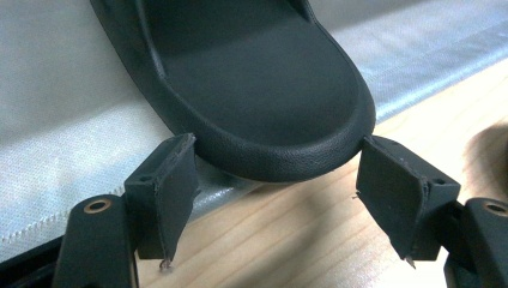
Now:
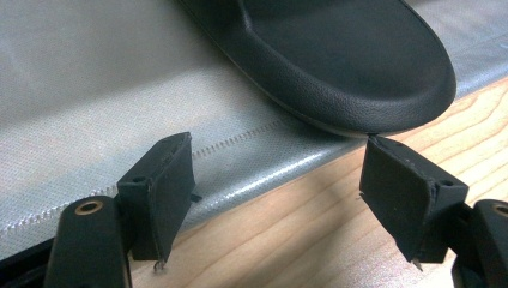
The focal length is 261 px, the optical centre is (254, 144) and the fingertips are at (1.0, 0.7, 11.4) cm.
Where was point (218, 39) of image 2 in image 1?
[137, 79]
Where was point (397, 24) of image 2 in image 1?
[315, 54]
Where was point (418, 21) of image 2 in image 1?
[335, 48]
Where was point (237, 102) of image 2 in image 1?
[165, 134]
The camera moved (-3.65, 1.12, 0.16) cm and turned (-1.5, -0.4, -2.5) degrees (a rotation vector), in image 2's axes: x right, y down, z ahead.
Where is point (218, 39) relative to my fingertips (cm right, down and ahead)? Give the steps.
Match in image 1: (137, 79)
Lens distortion: small
Without the rotation = (137, 79) rotated by (1.5, 0.4, 2.5) degrees = (141, 67)
Parallax in x = 141 - 218 = -77 px
Pixels from centre = 141 - 254 = -113 px
Depth = (focal length * move right - pixels from centre * move ahead) / parallax = (261 * (-3.65) - (-113) * 0.16) / (-77) = (-952.65 - (-18.08)) / (-77) = -934.57 / (-77) = 12.1 cm
Right of the camera = (x - centre x) * depth / focal length = (218 - 254) * 12.1 / 261 = -1.7 cm
Down from the camera = (y - centre y) * depth / focal length = (39 - 144) * 12.1 / 261 = -4.9 cm
Offset = (right, down, depth) - fingertips = (-1.7, -4.9, 12.1) - (1.0, 0.7, 11.4) = (-2.7, -5.6, 0.7) cm
Between the fingers? no
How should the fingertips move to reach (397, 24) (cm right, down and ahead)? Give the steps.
Match in image 1: (315, 54)
Lens distortion: small
Without the rotation = (315, 54) rotated by (1.5, 0.4, 2.5) degrees = (322, 49)
Parallax in x = 322 - 397 = -75 px
Pixels from centre = 322 - 254 = 68 px
Depth = (focal length * move right - pixels from centre * move ahead) / parallax = (261 * (-3.65) - 68 * 0.16) / (-75) = (-952.65 - 10.88) / (-75) = -963.53 / (-75) = 12.8 cm
Right of the camera = (x - centre x) * depth / focal length = (397 - 254) * 12.8 / 261 = 7.0 cm
Down from the camera = (y - centre y) * depth / focal length = (24 - 144) * 12.8 / 261 = -5.9 cm
Offset = (right, down, depth) - fingertips = (7.0, -5.9, 12.8) - (1.0, 0.7, 11.4) = (6.0, -6.6, 1.4) cm
Between the fingers? no
